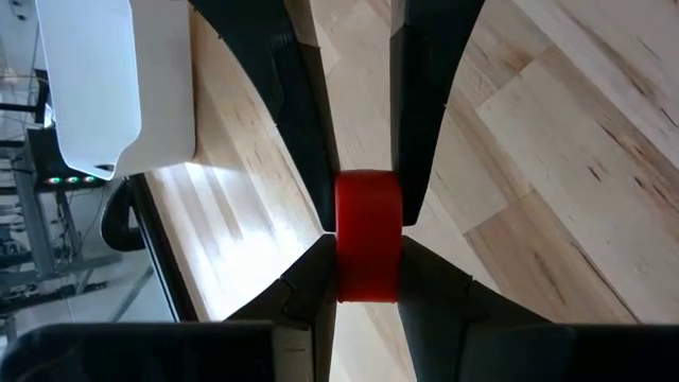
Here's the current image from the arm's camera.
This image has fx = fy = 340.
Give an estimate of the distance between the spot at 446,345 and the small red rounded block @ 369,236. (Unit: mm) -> 31 millimeters.
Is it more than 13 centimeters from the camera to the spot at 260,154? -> Yep.
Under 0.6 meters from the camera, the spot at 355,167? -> Yep.
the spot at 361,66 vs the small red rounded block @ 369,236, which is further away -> The spot at 361,66.
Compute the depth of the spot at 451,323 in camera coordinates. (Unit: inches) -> 2.7 inches.
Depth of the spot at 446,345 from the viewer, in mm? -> 72 millimeters.
